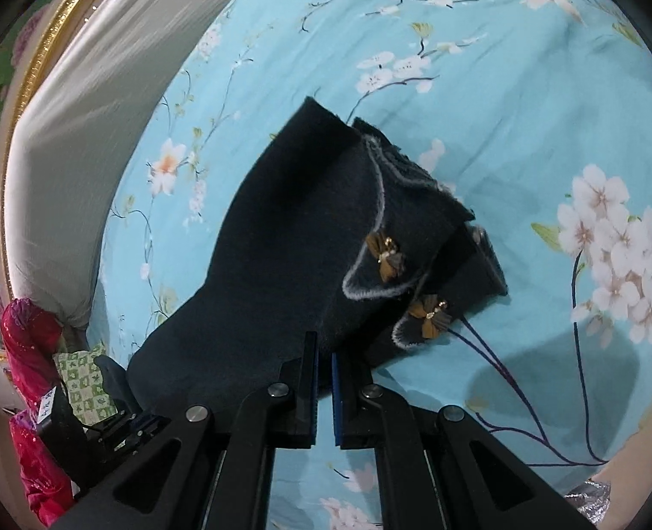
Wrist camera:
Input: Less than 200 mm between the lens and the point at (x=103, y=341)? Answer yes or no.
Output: No.
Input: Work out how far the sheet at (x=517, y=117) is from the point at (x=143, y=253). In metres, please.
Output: About 0.39 m, straight-line.
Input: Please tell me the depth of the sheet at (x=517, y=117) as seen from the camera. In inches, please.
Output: 3 in, roughly.
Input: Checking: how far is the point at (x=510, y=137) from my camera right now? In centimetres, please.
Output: 7 cm or so.
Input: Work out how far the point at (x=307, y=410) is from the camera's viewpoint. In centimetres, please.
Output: About 7 cm from the camera.
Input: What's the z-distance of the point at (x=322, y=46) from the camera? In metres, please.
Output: The depth is 0.14 m.
